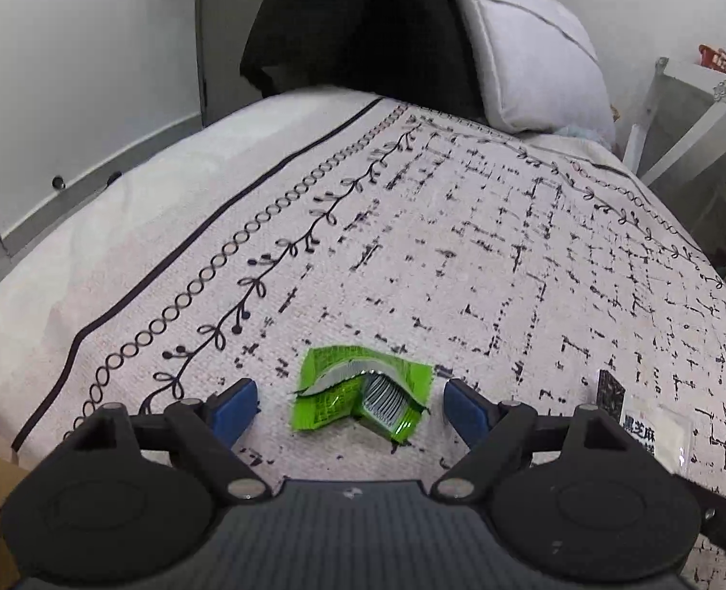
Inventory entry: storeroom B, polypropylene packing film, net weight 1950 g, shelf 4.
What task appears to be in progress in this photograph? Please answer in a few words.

Picking up a small packet

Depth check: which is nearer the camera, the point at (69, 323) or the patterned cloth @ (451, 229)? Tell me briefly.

The point at (69, 323).

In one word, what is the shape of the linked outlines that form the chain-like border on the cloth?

Round

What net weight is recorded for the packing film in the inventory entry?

The recorded net weight of the packing film is 1950 g.

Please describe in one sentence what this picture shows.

A gripper with blue-padded fingers is positioned around a small green packet lying on a white cloth with black printed patterns, with another small packet to the right and a pale cushion in the background.

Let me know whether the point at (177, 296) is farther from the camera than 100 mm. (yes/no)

Yes

